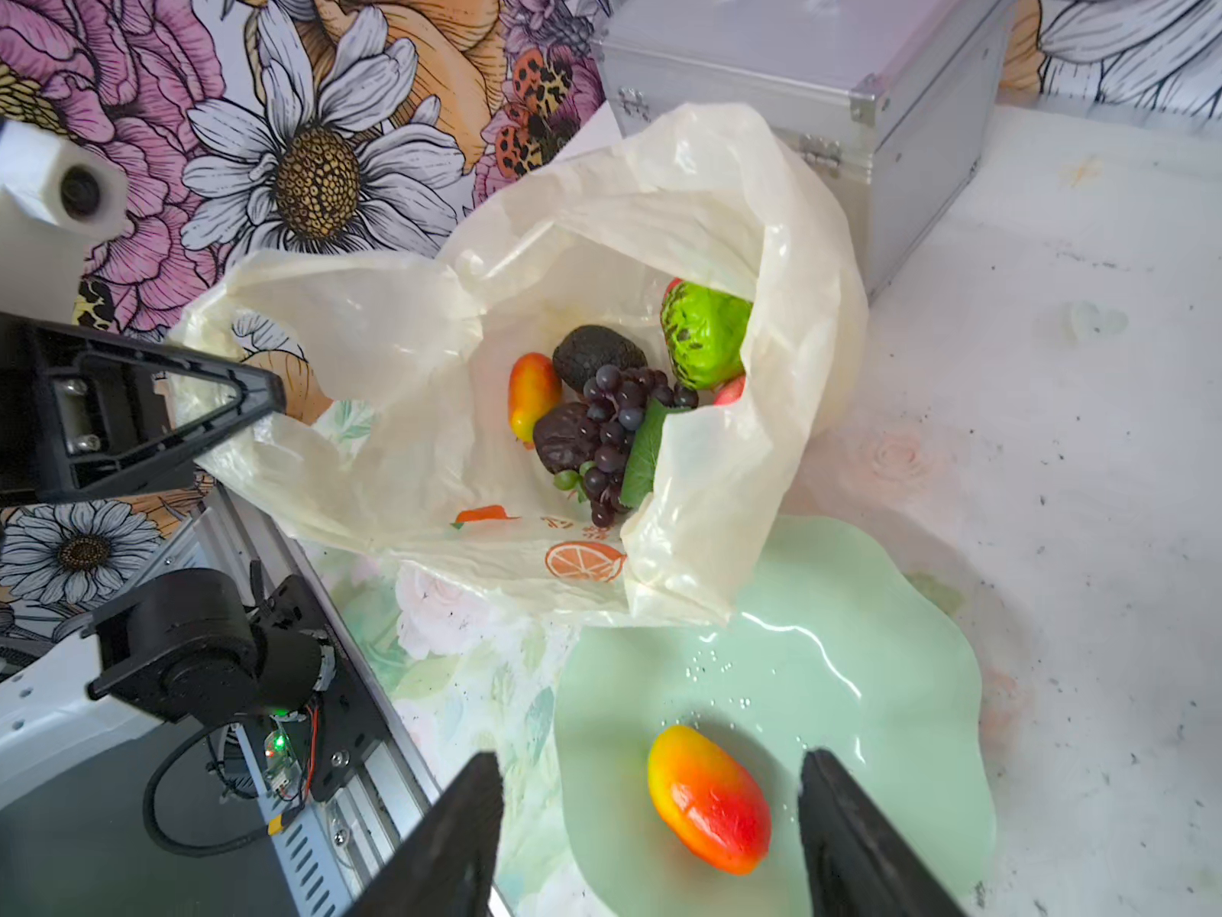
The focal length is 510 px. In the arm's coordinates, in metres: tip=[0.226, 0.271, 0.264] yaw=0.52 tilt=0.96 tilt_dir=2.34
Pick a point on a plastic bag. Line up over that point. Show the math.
Plastic bag: at (421, 333)
Where the gripper would land: (785, 759)
Gap right in the image ≈ -0.154 m
Gap up in the image ≈ 0.201 m
Image right, in the arm's axes = (cos(yaw), sin(yaw)) = (cos(0.52), sin(0.52)) = (0.868, 0.497)
Image up, in the arm's axes = (-sin(yaw), cos(yaw)) = (-0.497, 0.868)
Move = gap right * image right + gap up * image up = -0.154 * (0.868, 0.497) + 0.201 * (-0.497, 0.868) = (-0.234, 0.098) m
Goal = tip + move = (0.226, 0.271) + (-0.234, 0.098) = (-0.008, 0.369) m
Distance to move = sqrt((-0.234)^2 + 0.098^2) = 0.254 m
Already lined up (within 0.02 m)? 0.254 >= 0.02, so no
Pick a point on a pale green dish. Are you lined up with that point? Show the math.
Pale green dish: at (867, 659)
Where the gripper would land: (785, 759)
Gap right in the image ≈ 0.055 m
Gap up in the image ≈ 0.047 m
Image right, in the arm's axes = (cos(yaw), sin(yaw)) = (cos(0.52), sin(0.52)) = (0.868, 0.497)
Image up, in the arm's axes = (-sin(yaw), cos(yaw)) = (-0.497, 0.868)
Move = gap right * image right + gap up * image up = 0.055 * (0.868, 0.497) + 0.047 * (-0.497, 0.868) = (0.024, 0.068) m
Goal = tip + move = (0.226, 0.271) + (0.024, 0.068) = (0.250, 0.339) m
Distance to move = sqrt(0.024^2 + 0.068^2) = 0.072 m
Lined up (within 0.02 m)? 0.072 >= 0.02, so no
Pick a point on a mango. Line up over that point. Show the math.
Mango: at (532, 392)
Where the gripper would land: (785, 759)
Gap right in the image ≈ -0.172 m
Gap up in the image ≈ 0.261 m
Image right, in the arm's axes = (cos(yaw), sin(yaw)) = (cos(0.52), sin(0.52)) = (0.868, 0.497)
Image up, in the arm's axes = (-sin(yaw), cos(yaw)) = (-0.497, 0.868)
Move = gap right * image right + gap up * image up = -0.172 * (0.868, 0.497) + 0.261 * (-0.497, 0.868) = (-0.279, 0.141) m
Goal = tip + move = (0.226, 0.271) + (-0.279, 0.141) = (-0.053, 0.412) m
Distance to move = sqrt((-0.279)^2 + 0.141^2) = 0.313 m
Already lined up (within 0.02 m)? 0.313 >= 0.02, so no
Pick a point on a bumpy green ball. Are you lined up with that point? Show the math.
Bumpy green ball: at (704, 333)
Where the gripper would land: (785, 759)
Gap right in the image ≈ -0.013 m
Gap up in the image ≈ 0.230 m
Image right, in the arm's axes = (cos(yaw), sin(yaw)) = (cos(0.52), sin(0.52)) = (0.868, 0.497)
Image up, in the arm's axes = (-sin(yaw), cos(yaw)) = (-0.497, 0.868)
Move = gap right * image right + gap up * image up = -0.013 * (0.868, 0.497) + 0.230 * (-0.497, 0.868) = (-0.126, 0.193) m
Goal = tip + move = (0.226, 0.271) + (-0.126, 0.193) = (0.100, 0.464) m
Distance to move = sqrt((-0.126)^2 + 0.193^2) = 0.230 m
Lined up (within 0.02 m)? 0.230 >= 0.02, so no
